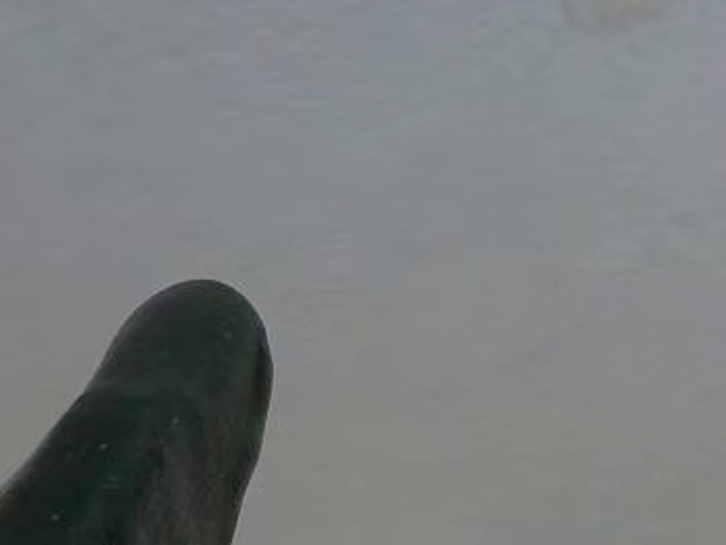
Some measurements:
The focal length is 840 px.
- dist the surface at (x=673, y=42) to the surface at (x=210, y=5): 15.6 cm
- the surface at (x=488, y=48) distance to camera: 27.4 cm
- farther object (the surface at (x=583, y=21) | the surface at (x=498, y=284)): the surface at (x=498, y=284)
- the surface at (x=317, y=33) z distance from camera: 26.3 cm
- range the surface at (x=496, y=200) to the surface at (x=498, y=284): 4.0 cm
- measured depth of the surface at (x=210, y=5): 25.3 cm
